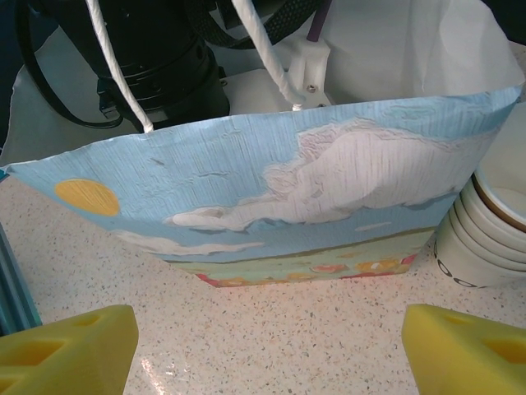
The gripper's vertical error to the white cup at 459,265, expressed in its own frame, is 9.0 cm down.
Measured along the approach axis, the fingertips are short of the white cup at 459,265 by 14.3 cm.
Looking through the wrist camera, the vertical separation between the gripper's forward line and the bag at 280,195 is 0.5 cm up.
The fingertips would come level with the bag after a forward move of 7.3 cm.
